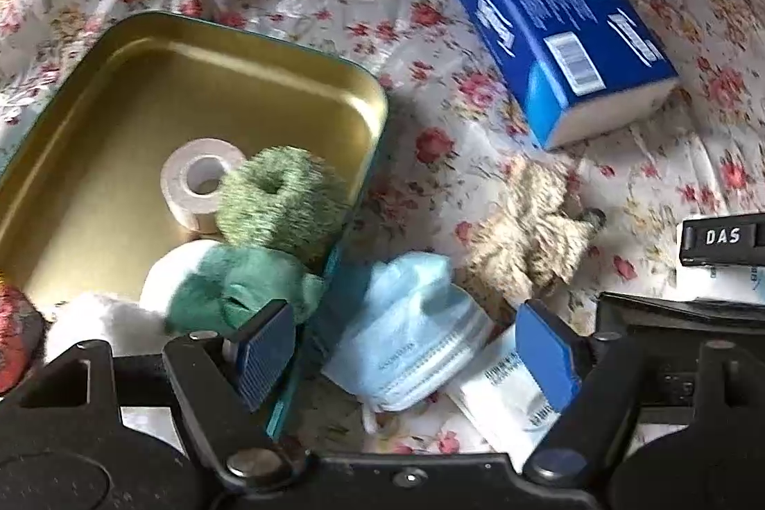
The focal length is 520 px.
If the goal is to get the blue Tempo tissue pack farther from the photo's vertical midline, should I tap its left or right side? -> Left
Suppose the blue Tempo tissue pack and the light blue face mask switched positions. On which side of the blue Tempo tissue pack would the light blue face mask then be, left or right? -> Right
